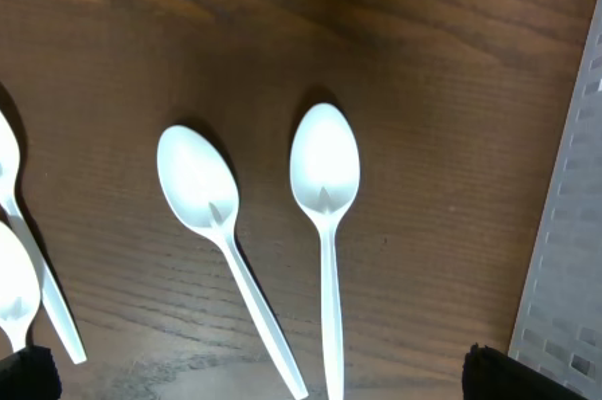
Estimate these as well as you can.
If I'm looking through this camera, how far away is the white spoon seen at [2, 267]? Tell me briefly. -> Approximately 236 mm.
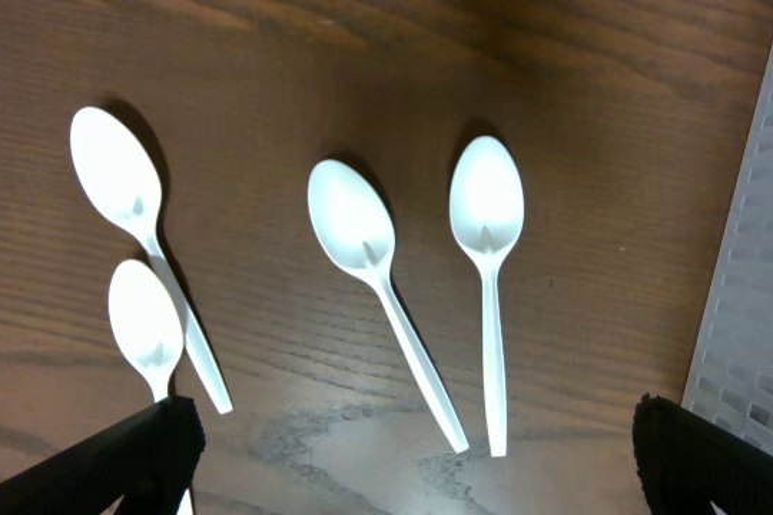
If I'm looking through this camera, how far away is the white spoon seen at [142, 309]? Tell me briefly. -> Approximately 236 mm.
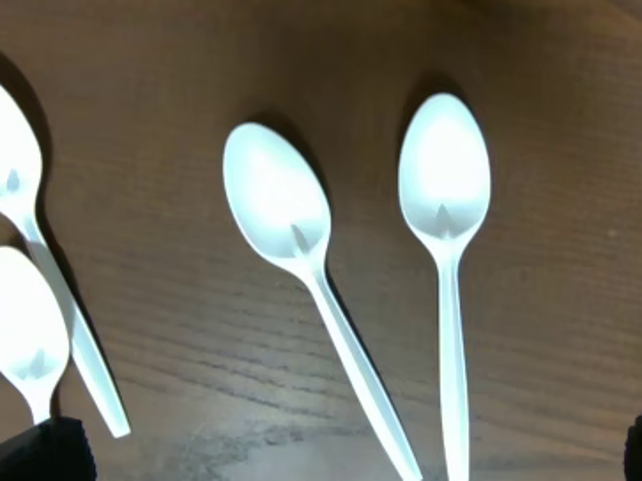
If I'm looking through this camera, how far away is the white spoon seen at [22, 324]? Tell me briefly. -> Approximately 237 mm.
